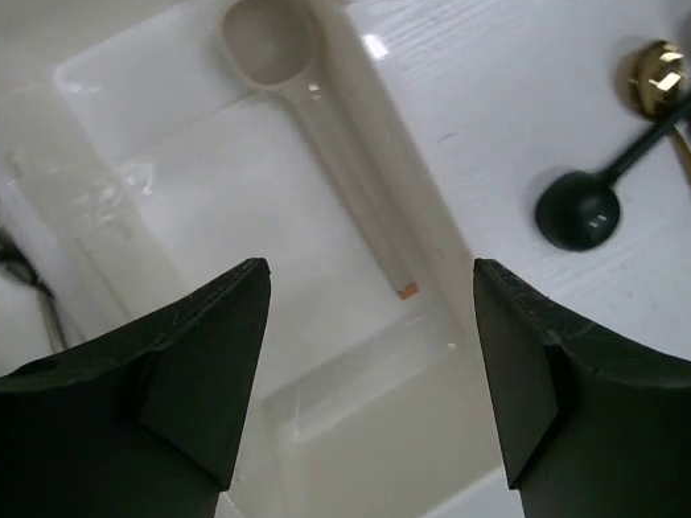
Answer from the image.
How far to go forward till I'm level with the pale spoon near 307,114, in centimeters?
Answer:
13.2 centimeters
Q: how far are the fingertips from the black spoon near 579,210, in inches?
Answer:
7.2 inches
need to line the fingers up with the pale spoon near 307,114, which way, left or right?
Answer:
left
